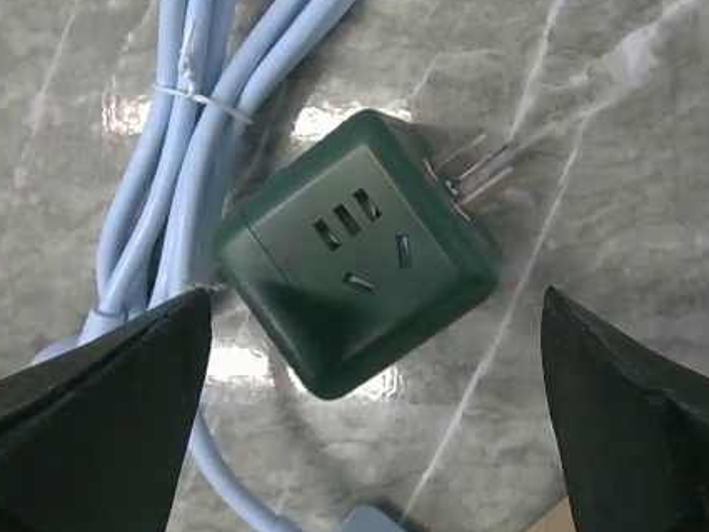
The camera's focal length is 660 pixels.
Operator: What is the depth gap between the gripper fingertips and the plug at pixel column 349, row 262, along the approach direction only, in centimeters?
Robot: Approximately 1.5 cm.
